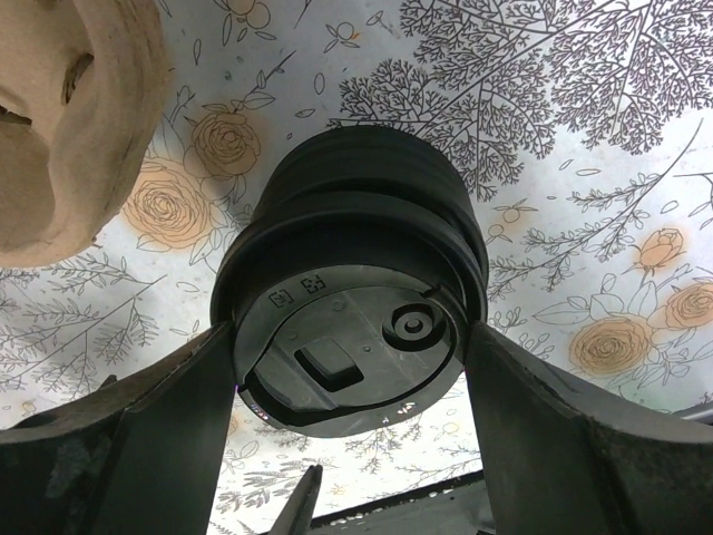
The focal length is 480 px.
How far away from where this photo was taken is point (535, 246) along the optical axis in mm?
209

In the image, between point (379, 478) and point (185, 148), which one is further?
point (379, 478)

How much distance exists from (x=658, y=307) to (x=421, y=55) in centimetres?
15.9

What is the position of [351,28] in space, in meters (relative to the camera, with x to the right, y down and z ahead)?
(-0.002, -0.082, 0.167)

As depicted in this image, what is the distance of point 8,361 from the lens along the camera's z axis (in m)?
0.267

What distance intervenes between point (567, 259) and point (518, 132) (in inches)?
2.52

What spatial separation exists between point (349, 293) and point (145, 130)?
2.85 inches

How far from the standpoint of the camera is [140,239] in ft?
0.715

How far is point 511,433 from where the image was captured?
0.334 ft

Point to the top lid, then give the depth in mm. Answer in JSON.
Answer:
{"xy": [345, 323], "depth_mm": 135}

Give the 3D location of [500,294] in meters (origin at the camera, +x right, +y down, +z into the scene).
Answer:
(0.067, 0.013, 0.224)

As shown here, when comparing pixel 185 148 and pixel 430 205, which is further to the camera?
pixel 185 148

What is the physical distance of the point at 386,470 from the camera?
30.3cm

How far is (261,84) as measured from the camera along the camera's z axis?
0.584 ft

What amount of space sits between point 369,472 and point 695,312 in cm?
20.2

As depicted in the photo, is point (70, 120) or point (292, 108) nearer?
point (70, 120)

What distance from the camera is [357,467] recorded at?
30.3 centimetres

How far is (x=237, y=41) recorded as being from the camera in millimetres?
171
